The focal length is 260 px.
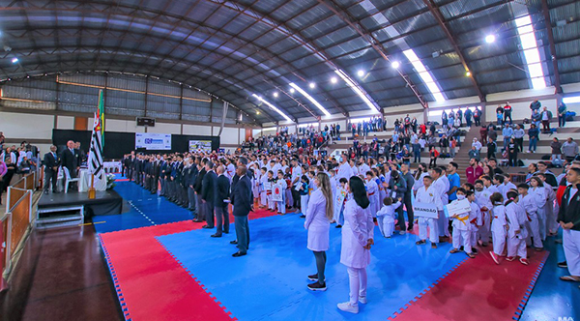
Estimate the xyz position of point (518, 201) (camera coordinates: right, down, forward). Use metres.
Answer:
(4.84, 0.87, 5.54)

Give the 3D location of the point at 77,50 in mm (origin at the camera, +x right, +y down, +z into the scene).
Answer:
(-18820, -9731, 23219)

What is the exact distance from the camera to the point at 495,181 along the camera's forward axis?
21.8 ft

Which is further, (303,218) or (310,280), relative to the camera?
(303,218)

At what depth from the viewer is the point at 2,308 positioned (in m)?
3.58

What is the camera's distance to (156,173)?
490 inches

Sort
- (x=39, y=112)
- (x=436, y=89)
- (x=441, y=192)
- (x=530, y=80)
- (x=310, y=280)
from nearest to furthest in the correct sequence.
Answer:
1. (x=310, y=280)
2. (x=441, y=192)
3. (x=530, y=80)
4. (x=436, y=89)
5. (x=39, y=112)

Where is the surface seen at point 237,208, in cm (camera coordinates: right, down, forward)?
(-110, 100, 547)

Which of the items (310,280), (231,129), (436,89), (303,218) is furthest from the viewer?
(231,129)

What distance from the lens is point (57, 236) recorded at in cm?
662

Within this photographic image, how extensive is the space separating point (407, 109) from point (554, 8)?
12.2 meters

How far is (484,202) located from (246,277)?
564 cm

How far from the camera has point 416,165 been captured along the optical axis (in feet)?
56.2

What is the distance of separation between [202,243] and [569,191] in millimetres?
7337

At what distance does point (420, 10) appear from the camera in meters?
15.4

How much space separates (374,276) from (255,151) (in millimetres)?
27591

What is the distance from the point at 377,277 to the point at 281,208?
5.24 m

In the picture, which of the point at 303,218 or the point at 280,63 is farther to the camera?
the point at 280,63

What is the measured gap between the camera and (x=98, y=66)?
90.8ft

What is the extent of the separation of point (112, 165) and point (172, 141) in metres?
8.64

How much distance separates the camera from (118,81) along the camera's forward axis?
101ft

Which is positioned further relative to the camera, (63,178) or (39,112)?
(39,112)

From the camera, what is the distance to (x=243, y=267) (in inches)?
195
